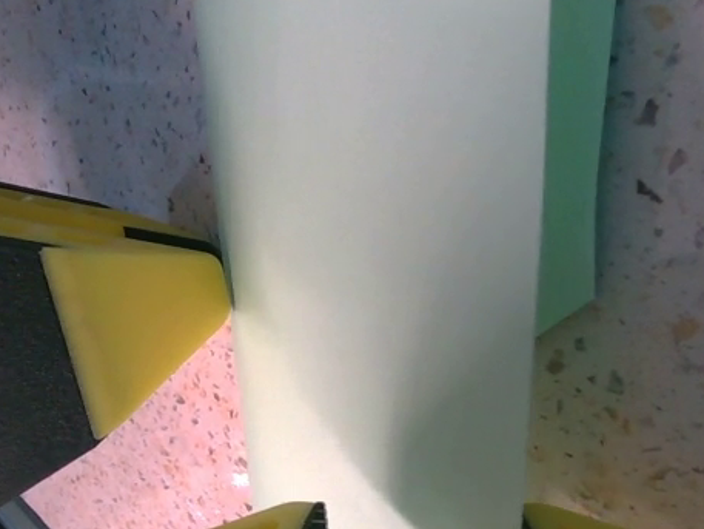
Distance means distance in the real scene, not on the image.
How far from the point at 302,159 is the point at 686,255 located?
0.227 feet

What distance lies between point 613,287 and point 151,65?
12.1 cm

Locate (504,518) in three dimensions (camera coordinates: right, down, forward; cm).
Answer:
(2.6, 4.3, 9.8)

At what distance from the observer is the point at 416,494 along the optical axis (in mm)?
113

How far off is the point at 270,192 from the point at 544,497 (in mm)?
79

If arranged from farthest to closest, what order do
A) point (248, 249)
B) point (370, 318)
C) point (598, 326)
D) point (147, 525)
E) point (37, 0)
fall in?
point (147, 525) → point (37, 0) → point (248, 249) → point (370, 318) → point (598, 326)

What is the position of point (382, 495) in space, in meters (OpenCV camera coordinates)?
(0.006, 0.047, 0.120)

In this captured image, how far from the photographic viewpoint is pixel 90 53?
0.565ft

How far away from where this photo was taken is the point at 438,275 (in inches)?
3.86

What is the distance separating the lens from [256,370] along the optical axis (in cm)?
14.5

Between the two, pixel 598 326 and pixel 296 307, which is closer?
pixel 598 326

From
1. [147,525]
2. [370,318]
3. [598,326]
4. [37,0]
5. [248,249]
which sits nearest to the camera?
[598,326]

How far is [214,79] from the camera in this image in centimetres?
13.4

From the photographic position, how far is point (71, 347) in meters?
0.103

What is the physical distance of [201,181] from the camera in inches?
5.88

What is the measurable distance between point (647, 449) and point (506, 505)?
25 mm

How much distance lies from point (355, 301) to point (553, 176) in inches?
1.80

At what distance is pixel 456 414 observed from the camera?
101mm

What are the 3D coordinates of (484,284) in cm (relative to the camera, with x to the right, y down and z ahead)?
(2.1, 0.3, 9.2)

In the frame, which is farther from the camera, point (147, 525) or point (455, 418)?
point (147, 525)

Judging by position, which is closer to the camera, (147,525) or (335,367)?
(335,367)

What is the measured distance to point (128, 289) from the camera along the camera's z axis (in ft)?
0.364

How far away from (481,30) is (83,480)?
0.248 m
